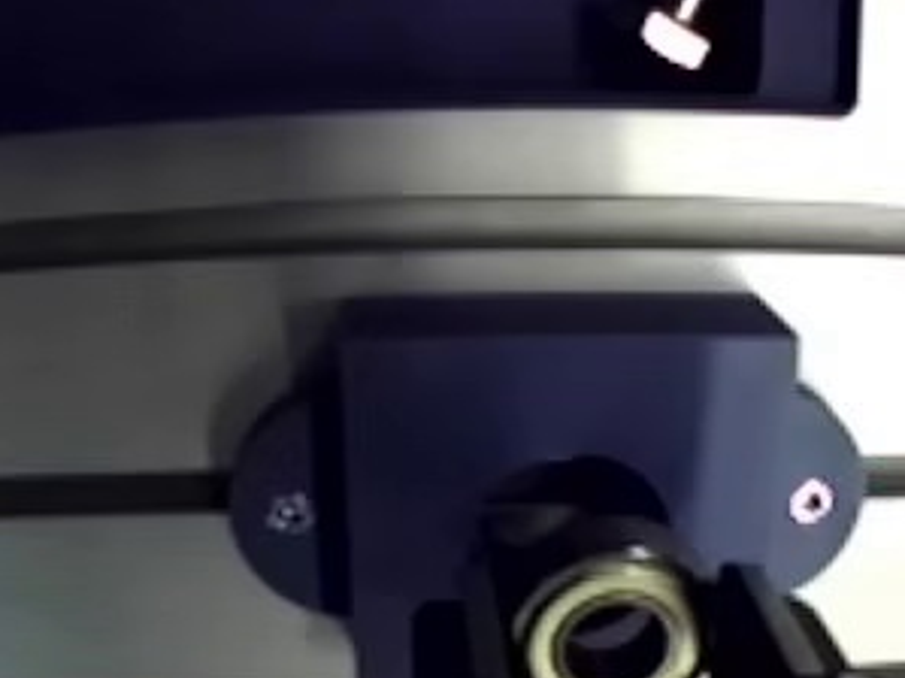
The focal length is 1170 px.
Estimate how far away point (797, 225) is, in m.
0.201
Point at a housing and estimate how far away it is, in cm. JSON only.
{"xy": [449, 434], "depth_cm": 18.7}
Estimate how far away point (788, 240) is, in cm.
20.2
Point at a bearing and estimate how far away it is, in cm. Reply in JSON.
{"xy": [609, 643], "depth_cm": 18.1}
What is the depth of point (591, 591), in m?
0.171
